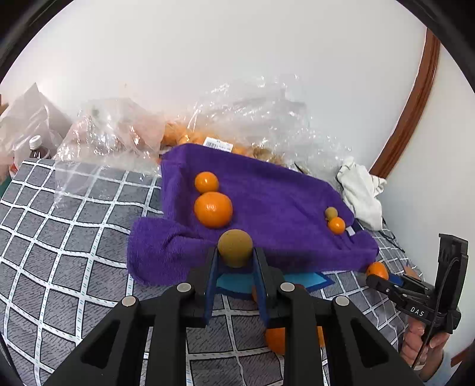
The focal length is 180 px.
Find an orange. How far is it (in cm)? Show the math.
Pixel: (213, 207)
Opposite edges: (194, 209), (232, 209)
Size in the image = 232 - 194 = 38 px
True size ≈ 4.2 cm
Depth = focal length × true size / size in the image = 180 × 4.2 / 38 = 19.9 cm
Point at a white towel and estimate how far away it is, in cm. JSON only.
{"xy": [362, 186], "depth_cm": 38.5}
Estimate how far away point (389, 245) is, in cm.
36.2
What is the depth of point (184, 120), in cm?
34.3
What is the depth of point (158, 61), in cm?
27.5
